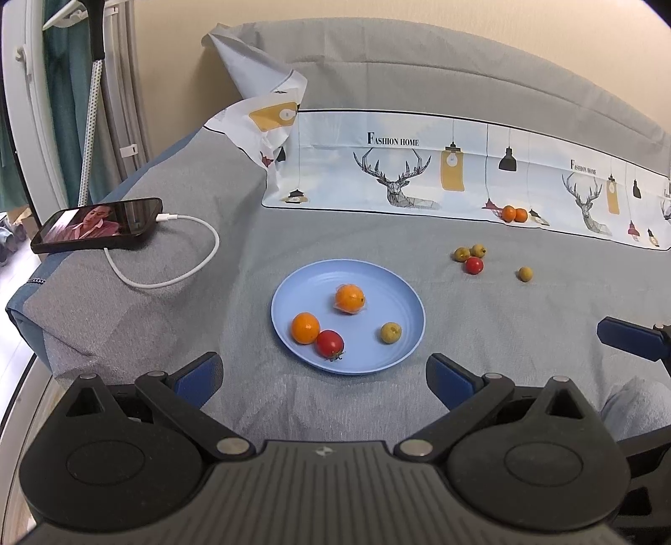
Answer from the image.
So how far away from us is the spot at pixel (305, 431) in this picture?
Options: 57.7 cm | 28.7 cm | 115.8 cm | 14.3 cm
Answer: 28.7 cm
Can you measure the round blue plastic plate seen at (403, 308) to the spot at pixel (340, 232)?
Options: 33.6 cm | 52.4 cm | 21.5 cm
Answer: 21.5 cm
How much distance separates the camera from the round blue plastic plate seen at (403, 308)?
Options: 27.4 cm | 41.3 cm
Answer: 41.3 cm
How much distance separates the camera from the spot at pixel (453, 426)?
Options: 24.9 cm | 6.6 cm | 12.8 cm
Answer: 6.6 cm
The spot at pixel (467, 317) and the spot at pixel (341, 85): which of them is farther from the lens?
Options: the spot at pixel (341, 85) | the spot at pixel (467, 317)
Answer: the spot at pixel (341, 85)
